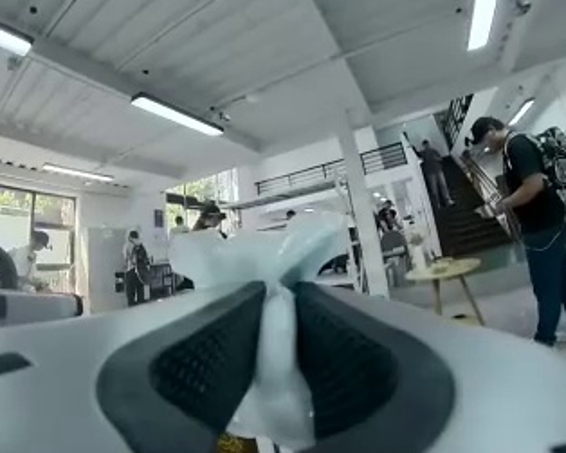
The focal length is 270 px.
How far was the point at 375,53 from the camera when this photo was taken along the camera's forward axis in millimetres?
2307

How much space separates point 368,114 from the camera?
3333 millimetres

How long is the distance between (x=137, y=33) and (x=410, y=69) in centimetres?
289.3

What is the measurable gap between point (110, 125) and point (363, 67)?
10.587ft

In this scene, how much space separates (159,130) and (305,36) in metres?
2.384

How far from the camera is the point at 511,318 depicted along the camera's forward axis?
209.8cm

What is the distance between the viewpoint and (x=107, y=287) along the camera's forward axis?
4.886 meters

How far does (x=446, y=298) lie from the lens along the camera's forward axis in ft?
10.264

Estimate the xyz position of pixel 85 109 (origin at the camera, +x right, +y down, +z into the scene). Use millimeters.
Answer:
(-2323, -1226, 2548)

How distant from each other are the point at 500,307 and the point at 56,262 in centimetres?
680.3

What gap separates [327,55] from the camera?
2.220 m

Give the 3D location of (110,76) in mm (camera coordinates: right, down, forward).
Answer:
(-1620, -1286, 1998)

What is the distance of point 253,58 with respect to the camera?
220.3cm

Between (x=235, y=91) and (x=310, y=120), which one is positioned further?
(x=310, y=120)

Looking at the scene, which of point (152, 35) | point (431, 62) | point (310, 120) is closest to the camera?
point (152, 35)

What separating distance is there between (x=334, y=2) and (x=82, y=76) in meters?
2.219

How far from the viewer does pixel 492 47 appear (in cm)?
221.2

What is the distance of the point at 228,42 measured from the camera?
1941mm

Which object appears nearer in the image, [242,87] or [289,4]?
[289,4]

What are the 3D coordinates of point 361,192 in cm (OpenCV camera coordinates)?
(103.0, -42.5, 348.9)

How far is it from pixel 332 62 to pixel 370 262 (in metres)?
2.416

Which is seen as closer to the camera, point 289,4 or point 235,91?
point 289,4

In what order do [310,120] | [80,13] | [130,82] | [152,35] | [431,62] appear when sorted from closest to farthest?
[80,13], [152,35], [130,82], [431,62], [310,120]
